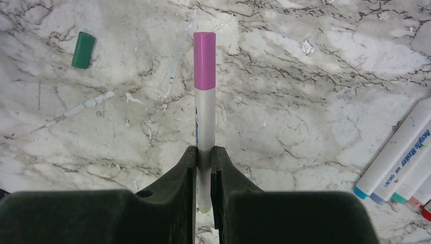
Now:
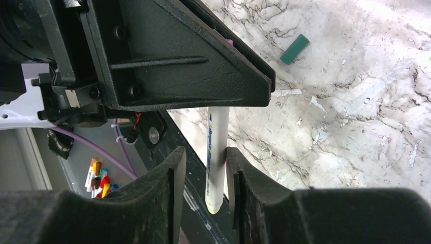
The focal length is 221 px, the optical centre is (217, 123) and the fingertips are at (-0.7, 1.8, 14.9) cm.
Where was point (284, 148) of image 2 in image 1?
[128, 155]
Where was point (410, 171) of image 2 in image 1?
[228, 128]
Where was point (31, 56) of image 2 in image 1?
out of view
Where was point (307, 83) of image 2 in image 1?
[114, 81]
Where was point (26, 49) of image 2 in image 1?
out of view
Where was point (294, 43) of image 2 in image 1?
[78, 43]
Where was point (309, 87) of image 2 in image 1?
[118, 85]
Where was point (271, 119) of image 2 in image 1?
[100, 132]
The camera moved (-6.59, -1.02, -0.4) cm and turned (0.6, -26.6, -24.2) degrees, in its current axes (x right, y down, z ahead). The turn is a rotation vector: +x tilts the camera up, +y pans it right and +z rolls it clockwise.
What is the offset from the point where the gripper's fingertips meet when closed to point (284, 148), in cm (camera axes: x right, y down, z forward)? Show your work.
Match in image 1: (128, 155)
Lens distortion: small
With the camera's turn undone = (128, 155) rotated by (-0.6, 26.6, 24.2) degrees = (227, 139)
Disparity in x = 227 - 284 = -57 px
Pixels from centre = 227 - 217 = 10 px
Depth = (focal length * move right - pixels from centre * move ahead) / disparity = (221 * (-6.59) - 10 * (-0.4)) / (-57) = (-1456.39 - (-4)) / (-57) = -1452.39 / (-57) = 25.5 cm
Right of the camera = (x - centre x) * depth / focal length = (284 - 217) * 25.5 / 221 = 7.7 cm
Down from the camera = (y - centre y) * depth / focal length = (148 - 123) * 25.5 / 221 = 2.9 cm
Offset = (right, down, depth) - fingertips = (7.7, 2.9, 25.5) - (-0.7, 1.8, 14.9) = (8.4, 1.1, 10.6) cm
Is that point where the fingertips would close? no
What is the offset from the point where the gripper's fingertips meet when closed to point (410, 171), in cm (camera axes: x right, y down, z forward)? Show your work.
Match in image 1: (228, 128)
Lens distortion: small
With the camera's turn undone = (228, 128) rotated by (-0.6, 26.6, 24.2) degrees = (334, 160)
Disparity in x = 334 - 410 = -76 px
Pixels from centre = 334 - 217 = 117 px
Depth = (focal length * move right - pixels from centre * move ahead) / disparity = (221 * (-6.59) - 117 * (-0.4)) / (-76) = (-1456.39 - (-46.8)) / (-76) = -1409.59 / (-76) = 18.5 cm
Right of the camera: about 16.4 cm
Down from the camera: about 4.1 cm
Offset = (right, down, depth) - fingertips = (16.4, 4.1, 18.5) - (-0.7, 1.8, 14.9) = (17.1, 2.3, 3.6) cm
Is that point where the fingertips would close? no
